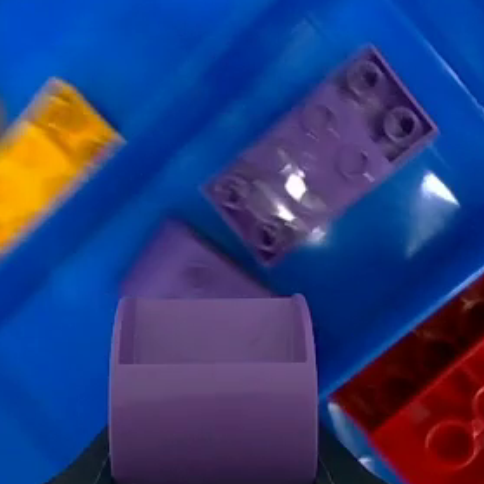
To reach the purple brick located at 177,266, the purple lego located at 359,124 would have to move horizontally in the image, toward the left.
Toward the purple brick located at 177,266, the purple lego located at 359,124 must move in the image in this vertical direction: down.
